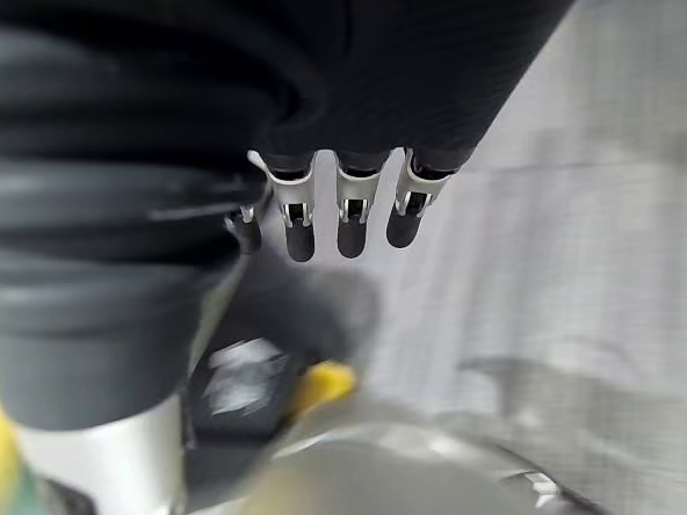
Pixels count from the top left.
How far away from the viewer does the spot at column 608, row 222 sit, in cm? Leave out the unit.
52.0

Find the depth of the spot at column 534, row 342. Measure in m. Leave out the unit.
0.488

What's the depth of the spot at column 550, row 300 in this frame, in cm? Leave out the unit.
50.3

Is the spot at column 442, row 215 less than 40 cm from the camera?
Nope

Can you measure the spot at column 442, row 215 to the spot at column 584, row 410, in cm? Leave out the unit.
34.6

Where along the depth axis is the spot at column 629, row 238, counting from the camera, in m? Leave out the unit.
0.502

